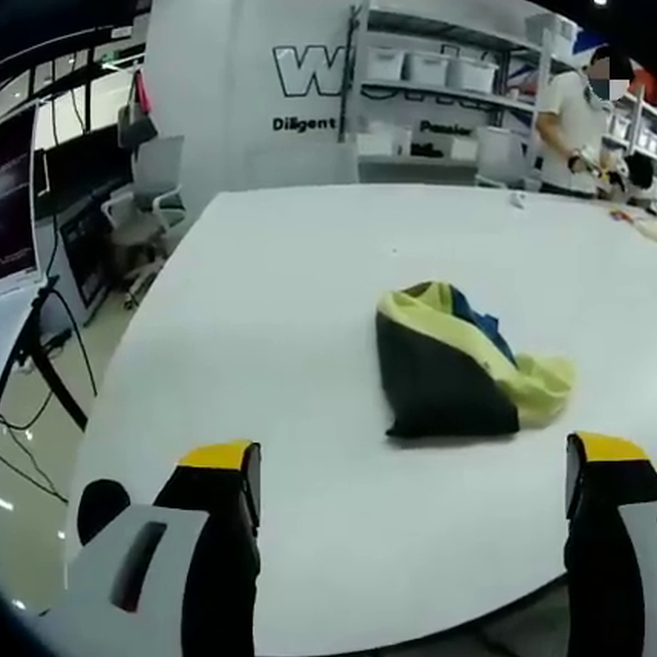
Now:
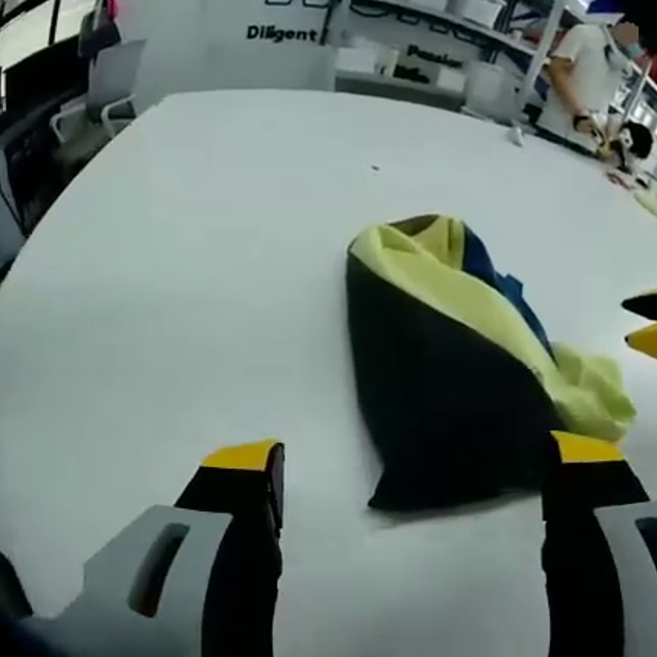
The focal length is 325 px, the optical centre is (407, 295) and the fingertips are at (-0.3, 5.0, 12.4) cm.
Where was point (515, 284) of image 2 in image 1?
[491, 320]
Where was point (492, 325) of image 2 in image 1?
[470, 347]
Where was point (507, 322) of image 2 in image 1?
[480, 344]
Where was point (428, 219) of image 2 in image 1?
[426, 285]
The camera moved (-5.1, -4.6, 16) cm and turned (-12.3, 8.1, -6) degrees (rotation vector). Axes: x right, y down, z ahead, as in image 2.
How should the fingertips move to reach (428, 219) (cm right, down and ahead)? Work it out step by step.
Match in image 1: (426, 285)
Lens distortion: small
Without the rotation = (426, 285) rotated by (12.3, -8.1, 6) degrees = (384, 213)
Shift in x = 384 - 428 = -44 px
Pixels from centre = 384 - 407 = -23 px
Depth = (focal length * move right - pixels from centre * move ahead) / shift = (325 * (-5.1) - (-23) * 16) / (-44) = (-1657.5 - (-368)) / (-44) = -1289.5 / (-44) = 29.3 cm
Right of the camera = (x - centre x) * depth / focal length = (428 - 407) * 29.3 / 325 = 1.9 cm
Down from the camera = (y - centre y) * depth / focal length = (219 - 295) * 29.3 / 325 = -6.9 cm
From the fingertips = (right, down, depth) - fingertips = (1.9, -6.9, 29.3) - (-0.3, 5.0, 12.4) = (2.2, -11.9, 16.9) cm
Between the fingers? no
